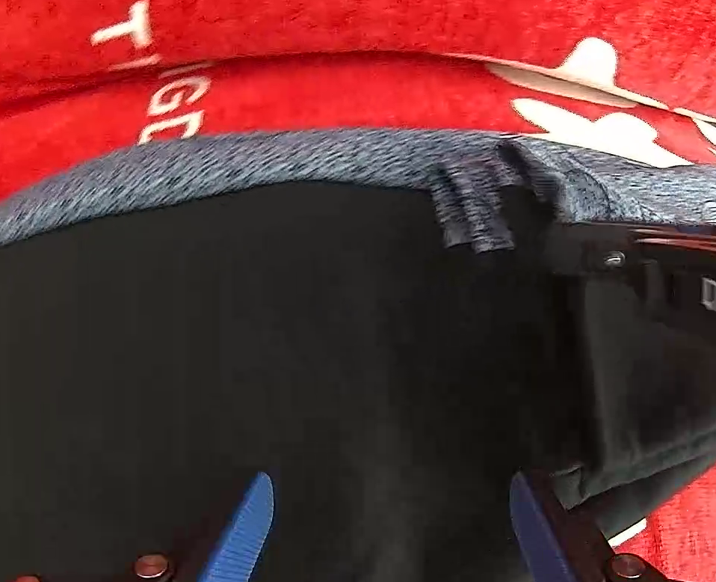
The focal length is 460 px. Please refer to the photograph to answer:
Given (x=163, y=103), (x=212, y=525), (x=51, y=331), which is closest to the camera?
(x=212, y=525)

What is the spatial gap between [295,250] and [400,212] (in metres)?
0.047

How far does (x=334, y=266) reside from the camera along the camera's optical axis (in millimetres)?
181

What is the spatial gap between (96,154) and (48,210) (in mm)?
60

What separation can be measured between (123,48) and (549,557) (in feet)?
0.955

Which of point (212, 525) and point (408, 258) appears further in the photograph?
point (408, 258)

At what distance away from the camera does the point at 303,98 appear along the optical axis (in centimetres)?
24.1

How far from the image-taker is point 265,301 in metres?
0.174

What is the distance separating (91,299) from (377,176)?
13.1 cm

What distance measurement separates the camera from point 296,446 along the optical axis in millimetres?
157

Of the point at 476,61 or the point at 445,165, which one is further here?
the point at 476,61

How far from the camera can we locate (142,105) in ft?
0.759

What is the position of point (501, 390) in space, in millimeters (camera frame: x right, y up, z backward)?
(55, -37, -166)

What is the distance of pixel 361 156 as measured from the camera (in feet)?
0.634

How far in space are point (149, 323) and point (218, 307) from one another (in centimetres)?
2.9

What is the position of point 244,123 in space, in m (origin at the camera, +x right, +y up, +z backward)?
(-0.061, 0.091, -0.231)

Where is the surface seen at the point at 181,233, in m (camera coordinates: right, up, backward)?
(-0.073, 0.025, -0.181)

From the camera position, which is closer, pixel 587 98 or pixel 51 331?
pixel 51 331

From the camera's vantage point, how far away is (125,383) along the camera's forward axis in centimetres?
16.1

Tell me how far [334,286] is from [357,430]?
5.5 cm

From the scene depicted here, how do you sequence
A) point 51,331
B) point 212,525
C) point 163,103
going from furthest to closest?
point 163,103 → point 51,331 → point 212,525

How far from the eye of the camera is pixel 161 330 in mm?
168

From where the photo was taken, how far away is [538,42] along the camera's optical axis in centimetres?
22.7
